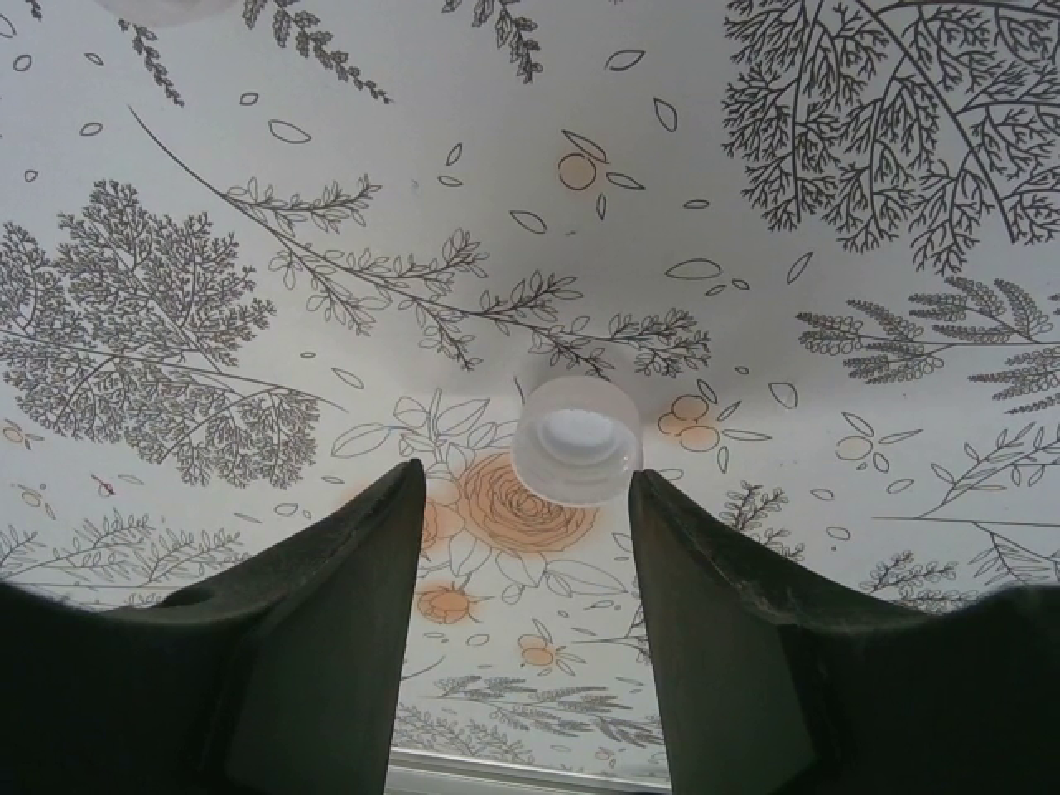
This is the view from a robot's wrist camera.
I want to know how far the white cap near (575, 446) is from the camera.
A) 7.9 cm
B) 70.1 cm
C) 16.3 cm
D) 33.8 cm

C) 16.3 cm

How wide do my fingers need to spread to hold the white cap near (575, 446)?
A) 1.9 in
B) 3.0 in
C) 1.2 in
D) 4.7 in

C) 1.2 in

